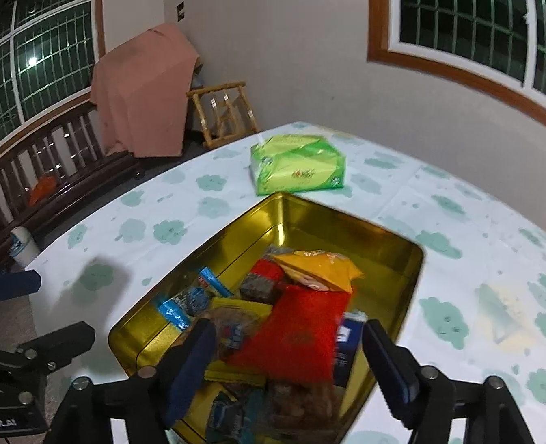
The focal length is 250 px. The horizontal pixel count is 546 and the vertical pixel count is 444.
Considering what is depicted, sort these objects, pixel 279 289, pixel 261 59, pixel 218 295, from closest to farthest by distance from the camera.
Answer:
1. pixel 279 289
2. pixel 218 295
3. pixel 261 59

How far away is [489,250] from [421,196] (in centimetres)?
14.7

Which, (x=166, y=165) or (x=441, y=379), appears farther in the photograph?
(x=166, y=165)

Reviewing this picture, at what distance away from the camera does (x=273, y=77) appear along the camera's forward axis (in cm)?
142.6

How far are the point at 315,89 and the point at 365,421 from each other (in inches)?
57.80

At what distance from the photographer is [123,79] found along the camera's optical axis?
146.0 cm

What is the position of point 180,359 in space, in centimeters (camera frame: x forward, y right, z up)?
(7.5, -3.4, -4.8)

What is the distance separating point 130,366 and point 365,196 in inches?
14.43

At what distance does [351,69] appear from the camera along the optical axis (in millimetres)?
1063

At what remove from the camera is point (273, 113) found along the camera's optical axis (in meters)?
1.570

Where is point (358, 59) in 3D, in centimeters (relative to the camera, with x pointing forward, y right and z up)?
(100.2, 40.4, 83.1)

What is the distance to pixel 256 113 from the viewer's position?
167.7 cm

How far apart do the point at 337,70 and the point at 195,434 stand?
1.436m

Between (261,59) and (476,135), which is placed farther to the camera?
(261,59)

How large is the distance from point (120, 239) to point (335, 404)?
1.118 feet

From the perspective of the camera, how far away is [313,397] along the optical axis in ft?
0.404

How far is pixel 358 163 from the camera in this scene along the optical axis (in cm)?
45.4

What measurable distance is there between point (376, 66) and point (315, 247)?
3.723ft

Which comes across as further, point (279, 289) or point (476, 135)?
point (476, 135)

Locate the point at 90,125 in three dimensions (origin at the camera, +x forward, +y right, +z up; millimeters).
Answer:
(1899, -1845, 1043)

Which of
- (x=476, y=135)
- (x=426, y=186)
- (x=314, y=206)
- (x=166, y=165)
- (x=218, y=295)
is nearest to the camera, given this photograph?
(x=218, y=295)

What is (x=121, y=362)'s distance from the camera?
0.133 meters

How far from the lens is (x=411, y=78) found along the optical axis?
0.869 m
